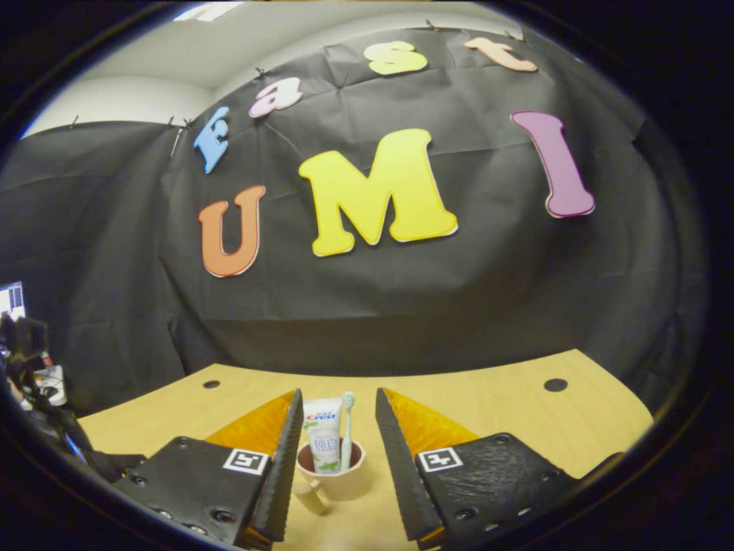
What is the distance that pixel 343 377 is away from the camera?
0.568 metres

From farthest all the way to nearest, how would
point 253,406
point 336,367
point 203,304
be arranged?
1. point 203,304
2. point 336,367
3. point 253,406

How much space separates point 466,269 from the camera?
477 millimetres

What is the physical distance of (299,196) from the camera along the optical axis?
0.615 meters

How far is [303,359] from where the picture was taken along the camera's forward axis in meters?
0.597

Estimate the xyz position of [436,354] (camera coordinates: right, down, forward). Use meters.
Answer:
(0.161, 0.202, 0.517)

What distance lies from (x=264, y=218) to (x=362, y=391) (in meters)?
0.585

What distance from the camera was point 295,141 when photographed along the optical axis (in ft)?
2.043

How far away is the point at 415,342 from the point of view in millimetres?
525

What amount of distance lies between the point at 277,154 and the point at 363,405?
808 mm

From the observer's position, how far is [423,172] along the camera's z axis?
0.505 metres

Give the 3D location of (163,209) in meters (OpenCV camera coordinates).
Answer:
(-0.995, -0.390, 0.857)

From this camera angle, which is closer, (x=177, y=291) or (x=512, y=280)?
(x=512, y=280)

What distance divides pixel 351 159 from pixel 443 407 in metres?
0.662

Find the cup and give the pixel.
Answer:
[339, 478]

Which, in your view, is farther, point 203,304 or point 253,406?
point 203,304

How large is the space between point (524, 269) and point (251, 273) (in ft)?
2.264

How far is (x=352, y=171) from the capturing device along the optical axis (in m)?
0.560

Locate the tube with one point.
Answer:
[323, 436]

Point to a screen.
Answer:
[7,299]
